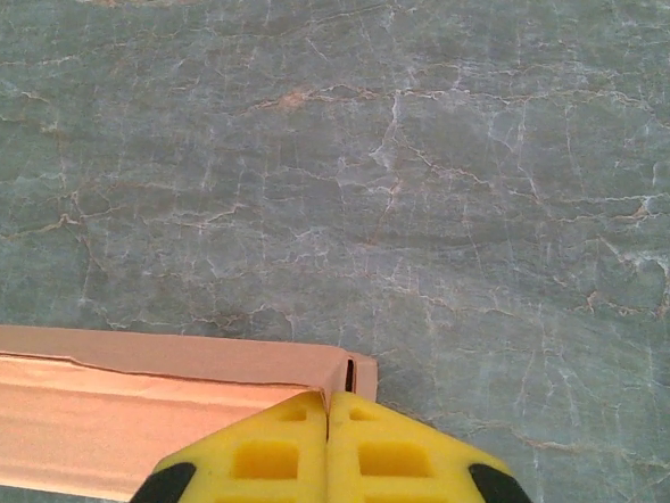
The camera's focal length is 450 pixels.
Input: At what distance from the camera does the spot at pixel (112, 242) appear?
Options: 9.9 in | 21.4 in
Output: 9.9 in
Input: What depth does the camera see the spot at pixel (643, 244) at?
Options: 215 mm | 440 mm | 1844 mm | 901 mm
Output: 215 mm
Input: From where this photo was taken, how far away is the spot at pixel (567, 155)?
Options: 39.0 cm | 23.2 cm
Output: 23.2 cm
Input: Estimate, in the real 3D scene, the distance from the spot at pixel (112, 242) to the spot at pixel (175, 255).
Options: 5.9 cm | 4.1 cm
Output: 4.1 cm
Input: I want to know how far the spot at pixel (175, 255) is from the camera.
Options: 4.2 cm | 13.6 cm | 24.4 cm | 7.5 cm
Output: 24.4 cm
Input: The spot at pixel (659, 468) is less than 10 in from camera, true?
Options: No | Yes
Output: Yes
